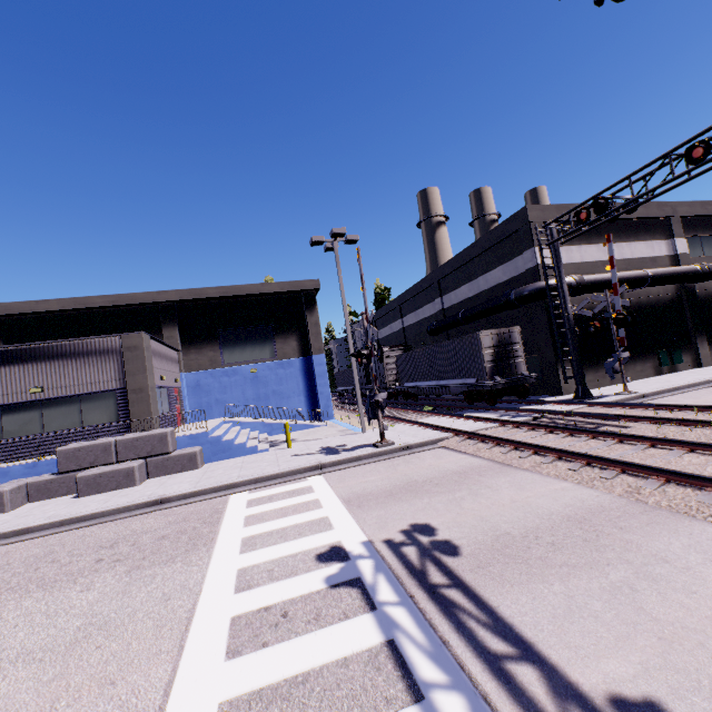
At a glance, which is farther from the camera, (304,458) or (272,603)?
(304,458)

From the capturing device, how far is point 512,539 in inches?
229

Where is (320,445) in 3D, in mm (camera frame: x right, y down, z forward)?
(-1560, 3986, 15844)

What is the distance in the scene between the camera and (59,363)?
637 inches

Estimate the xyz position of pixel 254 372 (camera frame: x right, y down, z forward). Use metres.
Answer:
(-7.40, 1.17, 25.89)

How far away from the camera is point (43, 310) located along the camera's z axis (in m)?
22.5

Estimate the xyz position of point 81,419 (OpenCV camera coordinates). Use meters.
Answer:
(-12.53, 2.92, 16.27)

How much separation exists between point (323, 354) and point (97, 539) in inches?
760

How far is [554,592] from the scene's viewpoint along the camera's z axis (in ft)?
14.4

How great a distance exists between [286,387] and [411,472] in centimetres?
1769

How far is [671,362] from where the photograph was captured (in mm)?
22156

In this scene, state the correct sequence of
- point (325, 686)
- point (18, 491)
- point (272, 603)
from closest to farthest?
point (325, 686), point (272, 603), point (18, 491)

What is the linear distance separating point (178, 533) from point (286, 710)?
6.26 m

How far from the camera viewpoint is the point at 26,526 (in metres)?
10.0

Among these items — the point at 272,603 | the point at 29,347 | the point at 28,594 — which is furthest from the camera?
the point at 29,347

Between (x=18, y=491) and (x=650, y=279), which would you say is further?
(x=650, y=279)

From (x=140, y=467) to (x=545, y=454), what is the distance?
14092 millimetres

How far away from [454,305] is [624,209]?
14971 millimetres

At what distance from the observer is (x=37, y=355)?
16000mm

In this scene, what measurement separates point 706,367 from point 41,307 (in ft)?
137

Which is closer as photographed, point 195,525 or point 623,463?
point 623,463

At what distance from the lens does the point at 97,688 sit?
3994 millimetres

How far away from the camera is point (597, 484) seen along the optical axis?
727 centimetres
